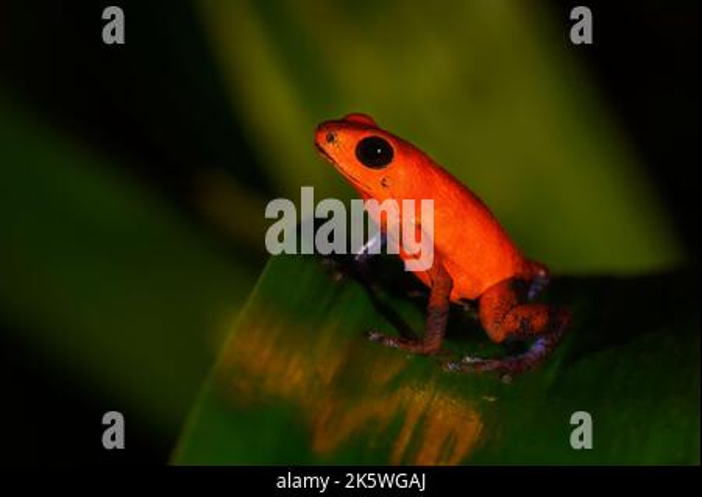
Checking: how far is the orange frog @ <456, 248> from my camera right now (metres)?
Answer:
0.106 m.
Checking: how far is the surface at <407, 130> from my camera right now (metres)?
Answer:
0.107 m.
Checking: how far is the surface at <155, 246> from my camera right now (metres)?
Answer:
0.098 m.
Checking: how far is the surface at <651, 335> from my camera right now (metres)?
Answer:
0.084 m.
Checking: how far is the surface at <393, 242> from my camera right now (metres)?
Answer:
0.107 m.
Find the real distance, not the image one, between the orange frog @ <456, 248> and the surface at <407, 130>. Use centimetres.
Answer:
1.0 cm.
